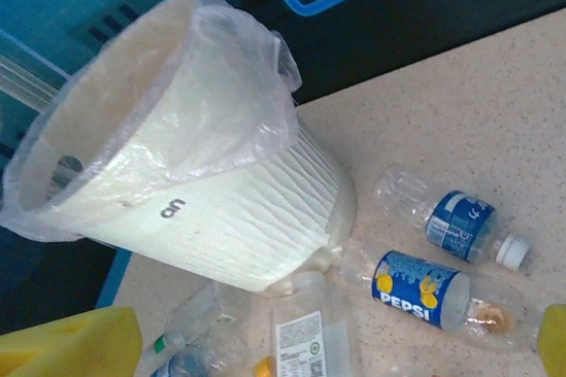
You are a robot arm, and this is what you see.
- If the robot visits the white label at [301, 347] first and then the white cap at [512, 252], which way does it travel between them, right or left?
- right
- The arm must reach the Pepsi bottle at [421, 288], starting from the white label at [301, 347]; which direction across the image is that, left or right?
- right
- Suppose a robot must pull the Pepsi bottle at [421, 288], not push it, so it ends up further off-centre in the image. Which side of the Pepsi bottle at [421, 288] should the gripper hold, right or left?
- right
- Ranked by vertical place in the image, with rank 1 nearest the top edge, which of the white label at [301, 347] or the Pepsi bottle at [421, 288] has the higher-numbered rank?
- the white label
